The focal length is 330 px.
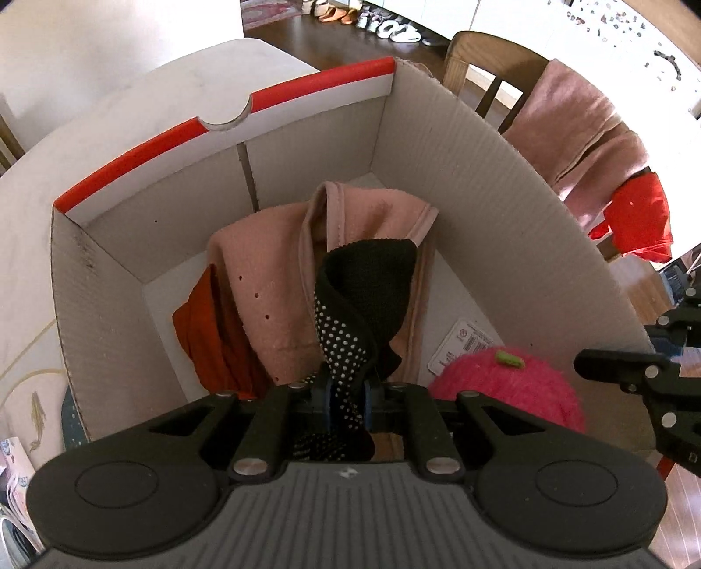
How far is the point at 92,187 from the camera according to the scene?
116 mm

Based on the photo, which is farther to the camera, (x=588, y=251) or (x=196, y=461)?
(x=588, y=251)

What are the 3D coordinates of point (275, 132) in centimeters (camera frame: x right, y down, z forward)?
(-4.0, -8.7, 16.2)

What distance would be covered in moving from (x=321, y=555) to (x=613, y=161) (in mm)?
535

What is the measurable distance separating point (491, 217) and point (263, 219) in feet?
0.433

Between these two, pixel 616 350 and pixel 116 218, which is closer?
pixel 616 350

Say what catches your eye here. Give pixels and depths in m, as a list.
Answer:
- orange-red cloth [206, 332]: 0.162 m
- pink cloth [272, 271]: 0.168 m
- fuzzy pink sock [512, 385]: 0.120 m
- black sock [367, 280]: 0.134 m
- cardboard box [306, 92]: 0.148 m

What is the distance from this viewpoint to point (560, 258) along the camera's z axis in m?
0.138

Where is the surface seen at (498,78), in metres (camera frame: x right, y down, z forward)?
(0.255, -0.364, 0.429)

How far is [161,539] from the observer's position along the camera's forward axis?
1.37 inches

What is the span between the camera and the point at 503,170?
0.145 metres

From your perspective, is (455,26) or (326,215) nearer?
(326,215)

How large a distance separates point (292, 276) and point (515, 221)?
0.399ft

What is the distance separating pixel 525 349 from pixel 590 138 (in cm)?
39.5

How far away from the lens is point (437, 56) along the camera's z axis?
1637 mm

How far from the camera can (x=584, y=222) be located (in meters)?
0.426

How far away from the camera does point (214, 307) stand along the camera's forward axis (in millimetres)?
169

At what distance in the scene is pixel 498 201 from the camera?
15.8cm
